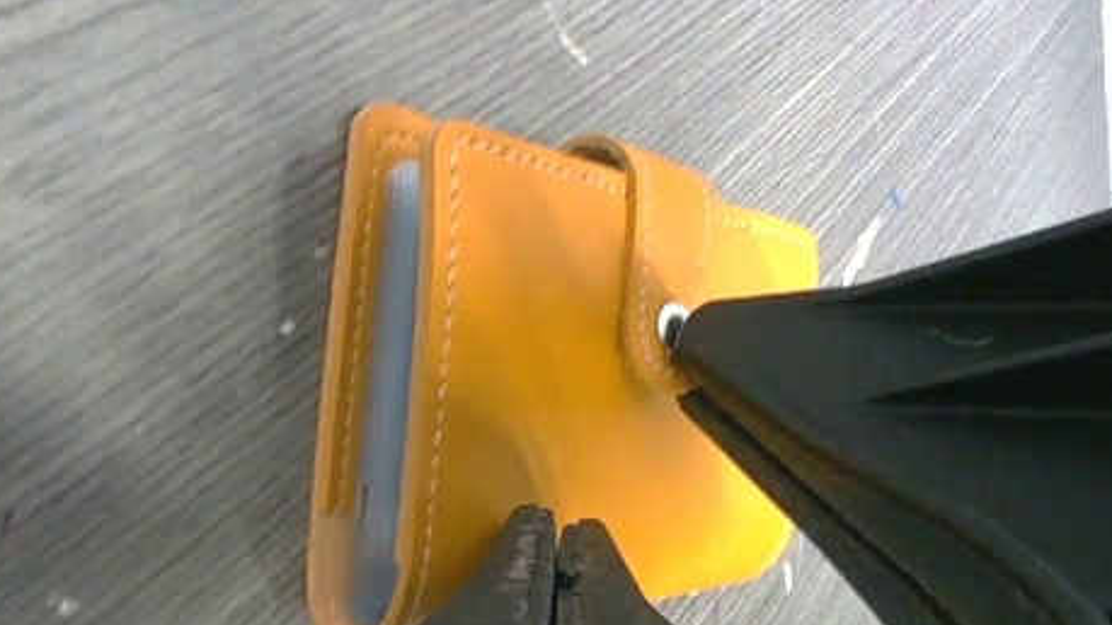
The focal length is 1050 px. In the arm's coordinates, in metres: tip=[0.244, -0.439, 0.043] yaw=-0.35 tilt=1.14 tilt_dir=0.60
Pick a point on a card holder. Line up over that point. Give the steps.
Card holder: pixel (577, 233)
Going straight down, the gripper lands at: (549, 534)
Gap right in the picture ≈ 0.009 m
Gap up in the picture ≈ 0.044 m
Picture right, in the arm's axes = (cos(yaw), sin(yaw)) = (cos(-0.35), sin(-0.35)) = (0.939, -0.343)
Picture up, in the arm's axes = (-sin(yaw), cos(yaw)) = (0.343, 0.939)
Move = gap right × picture right + gap up × picture up = 0.009 × (0.939, -0.343) + 0.044 × (0.343, 0.939) = (0.024, 0.038) m
Target = tip + move = (0.244, -0.439) + (0.024, 0.038) = (0.268, -0.401) m
Distance to move = √(0.024² + 0.038²) = 0.045 m
Lined up before the move (within 0.02 m)? 0.045 ≥ 0.02, so no
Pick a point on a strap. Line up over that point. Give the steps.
Strap: pixel (669, 197)
Going straight down, the gripper lands at: (549, 534)
Gap right in the picture ≈ 0.029 m
Gap up in the picture ≈ 0.051 m
Picture right, in the arm's axes = (cos(yaw), sin(yaw)) = (cos(-0.35), sin(-0.35)) = (0.939, -0.343)
Picture up, in the arm's axes = (-sin(yaw), cos(yaw)) = (0.343, 0.939)
Move = gap right × picture right + gap up × picture up = 0.029 × (0.939, -0.343) + 0.051 × (0.343, 0.939) = (0.045, 0.038) m
Target = tip + move = (0.244, -0.439) + (0.045, 0.038) = (0.289, -0.401) m
Distance to move = √(0.045² + 0.038²) = 0.059 m
Lined up before the move (within 0.02 m)? 0.059 ≥ 0.02, so no
